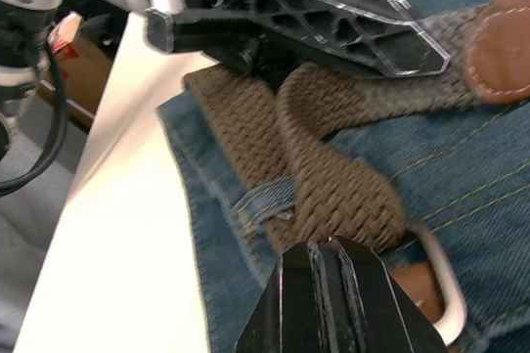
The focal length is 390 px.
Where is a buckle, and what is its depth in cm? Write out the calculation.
Position in the image: (361, 30)
Edge pixels: (147, 32), (425, 32)
Size in the image = 425 - 147 = 278 px
Real size ≈ 9.3 cm
Distance from the camera = focal length × real size / size in the image = 390 × 9.3 / 278 = 13.0 cm
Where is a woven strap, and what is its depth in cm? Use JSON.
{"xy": [269, 135], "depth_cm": 13.9}
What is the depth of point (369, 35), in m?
0.125
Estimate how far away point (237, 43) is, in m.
0.147
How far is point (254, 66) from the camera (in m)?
0.152
